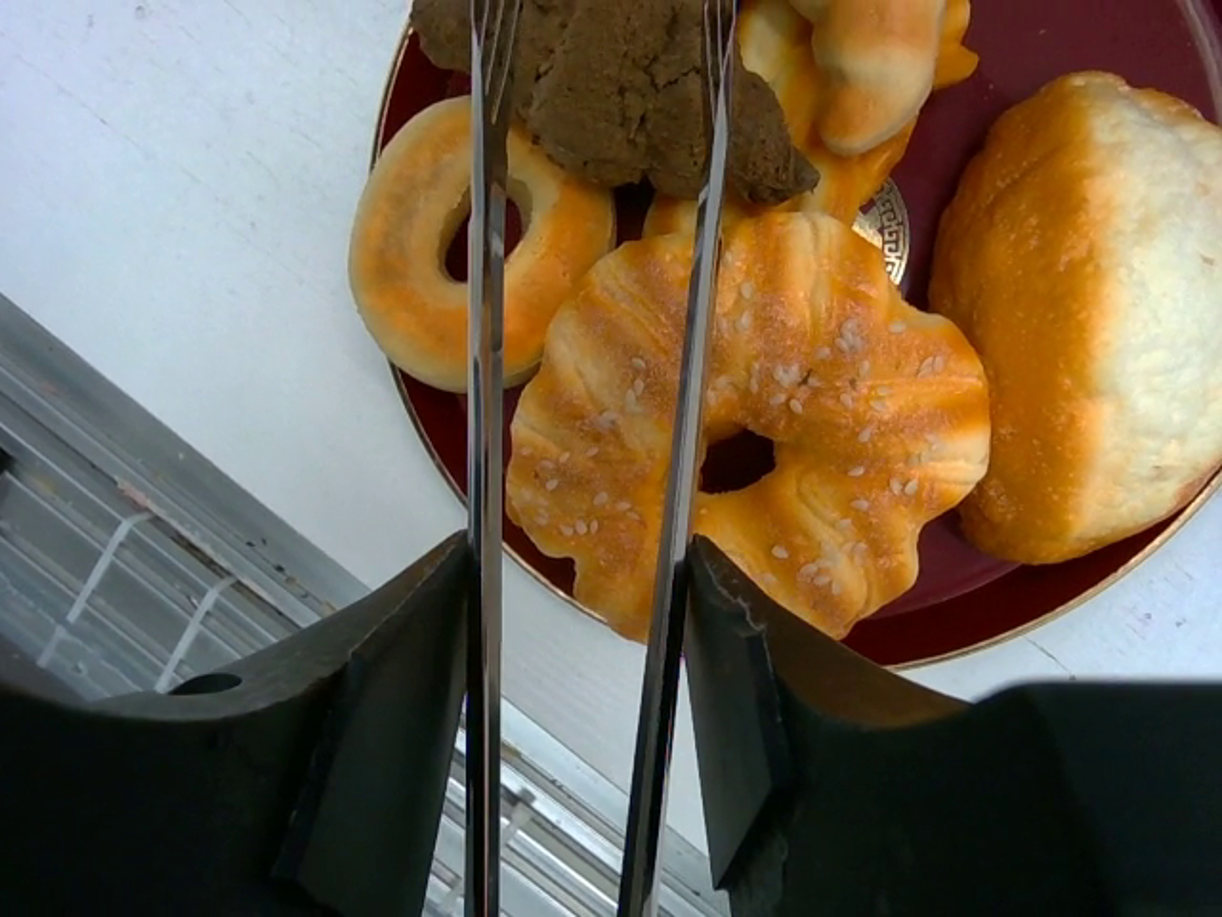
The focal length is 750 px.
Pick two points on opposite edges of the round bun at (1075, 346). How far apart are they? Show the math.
True span ≈ 14.6 cm
Edge pixels: (1075, 75), (1075, 554)
Apparent span = 554 - 75 = 479 px
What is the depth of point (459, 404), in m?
0.29
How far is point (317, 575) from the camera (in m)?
0.34
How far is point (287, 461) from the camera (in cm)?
31.2
